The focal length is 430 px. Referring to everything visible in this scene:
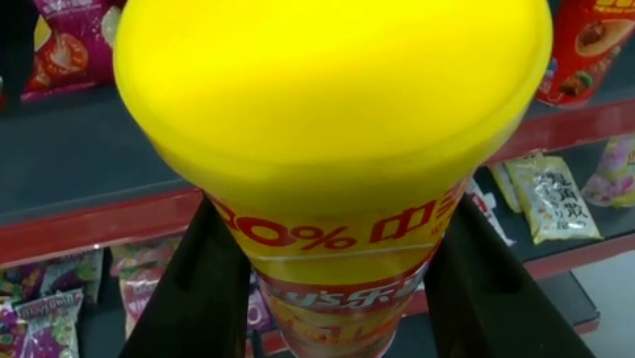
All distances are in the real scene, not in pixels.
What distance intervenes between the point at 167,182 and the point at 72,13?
20.5 cm

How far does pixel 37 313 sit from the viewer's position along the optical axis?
27.26 inches

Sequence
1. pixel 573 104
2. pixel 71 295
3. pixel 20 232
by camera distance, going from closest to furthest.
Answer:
pixel 20 232
pixel 573 104
pixel 71 295

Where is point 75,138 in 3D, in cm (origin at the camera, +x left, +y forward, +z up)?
(24.8, 42.5, 4.1)

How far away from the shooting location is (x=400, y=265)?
0.08 meters

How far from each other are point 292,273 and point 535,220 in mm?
880

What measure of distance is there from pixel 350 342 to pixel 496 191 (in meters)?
0.86

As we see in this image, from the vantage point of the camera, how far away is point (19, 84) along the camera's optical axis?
476 millimetres

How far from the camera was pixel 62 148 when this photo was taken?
1.362 feet

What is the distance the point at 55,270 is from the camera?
0.77 metres

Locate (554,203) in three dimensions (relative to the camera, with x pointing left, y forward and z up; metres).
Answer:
(-0.468, 0.867, -0.049)

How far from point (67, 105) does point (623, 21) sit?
1.824ft

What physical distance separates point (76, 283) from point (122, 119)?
17.93 inches

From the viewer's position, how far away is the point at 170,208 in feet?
1.25

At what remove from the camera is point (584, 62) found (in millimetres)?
423

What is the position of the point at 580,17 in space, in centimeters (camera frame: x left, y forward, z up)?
(-24.2, 40.3, 14.8)

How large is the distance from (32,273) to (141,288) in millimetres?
227

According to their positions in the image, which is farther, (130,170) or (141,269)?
(141,269)

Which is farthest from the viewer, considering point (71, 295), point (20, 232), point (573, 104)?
point (71, 295)

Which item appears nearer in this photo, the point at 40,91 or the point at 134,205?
the point at 134,205

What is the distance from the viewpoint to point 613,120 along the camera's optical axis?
0.46 m

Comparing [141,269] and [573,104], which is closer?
[573,104]

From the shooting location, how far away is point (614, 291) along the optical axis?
1335 mm
